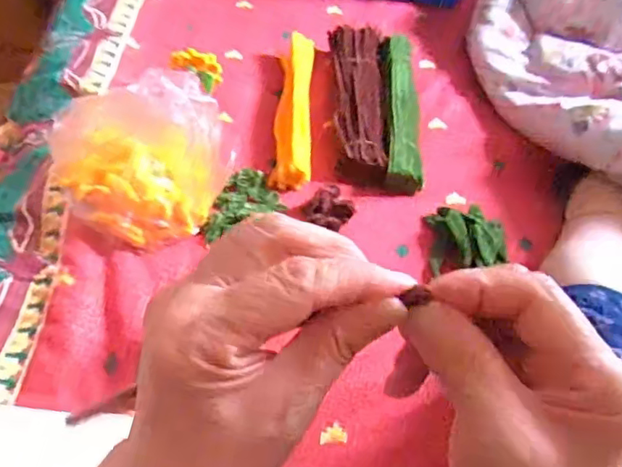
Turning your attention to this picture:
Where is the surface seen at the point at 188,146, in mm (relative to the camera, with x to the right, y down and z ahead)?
(-127, -90, 588)

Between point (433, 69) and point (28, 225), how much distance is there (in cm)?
63.6

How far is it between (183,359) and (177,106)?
43.1cm

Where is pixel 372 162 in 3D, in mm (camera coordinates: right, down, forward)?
(79, -92, 730)

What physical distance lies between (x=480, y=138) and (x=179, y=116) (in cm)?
44.7

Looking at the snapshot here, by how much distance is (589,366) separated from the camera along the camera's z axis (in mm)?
184

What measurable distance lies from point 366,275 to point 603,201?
0.627 metres

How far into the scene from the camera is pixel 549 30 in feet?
2.838

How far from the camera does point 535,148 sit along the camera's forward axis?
2.532 feet

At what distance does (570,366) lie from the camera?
0.185m

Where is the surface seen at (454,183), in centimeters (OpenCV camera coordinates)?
(19.8, -6.9, 77.9)

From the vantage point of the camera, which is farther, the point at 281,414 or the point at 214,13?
the point at 214,13

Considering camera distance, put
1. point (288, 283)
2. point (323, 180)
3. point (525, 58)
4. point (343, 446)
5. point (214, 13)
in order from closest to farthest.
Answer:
point (288, 283), point (343, 446), point (323, 180), point (525, 58), point (214, 13)

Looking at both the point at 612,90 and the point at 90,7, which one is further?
the point at 90,7

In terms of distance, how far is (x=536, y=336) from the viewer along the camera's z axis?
7.52 inches

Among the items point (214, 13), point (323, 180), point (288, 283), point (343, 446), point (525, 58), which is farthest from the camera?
point (214, 13)

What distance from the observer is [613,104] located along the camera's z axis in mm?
727

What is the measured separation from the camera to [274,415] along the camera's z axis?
0.187m

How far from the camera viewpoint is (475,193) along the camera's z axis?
2.501 feet

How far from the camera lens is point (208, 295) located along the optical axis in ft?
0.613

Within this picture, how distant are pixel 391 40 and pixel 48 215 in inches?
21.66

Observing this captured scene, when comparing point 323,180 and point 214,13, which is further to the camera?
point 214,13

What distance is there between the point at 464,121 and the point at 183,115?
17.50 inches
